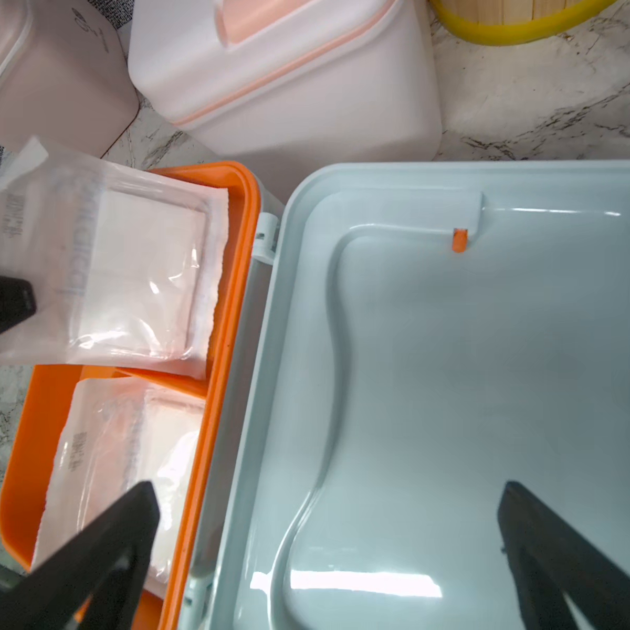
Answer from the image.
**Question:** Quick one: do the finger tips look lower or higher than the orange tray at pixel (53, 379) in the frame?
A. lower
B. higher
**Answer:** A

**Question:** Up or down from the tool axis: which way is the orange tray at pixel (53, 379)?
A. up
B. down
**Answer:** B

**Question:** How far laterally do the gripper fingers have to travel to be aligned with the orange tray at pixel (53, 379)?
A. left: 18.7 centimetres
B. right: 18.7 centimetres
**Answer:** A

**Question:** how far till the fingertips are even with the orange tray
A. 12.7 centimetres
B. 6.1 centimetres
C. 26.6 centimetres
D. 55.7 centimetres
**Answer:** A

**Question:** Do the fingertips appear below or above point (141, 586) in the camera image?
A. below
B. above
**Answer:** B

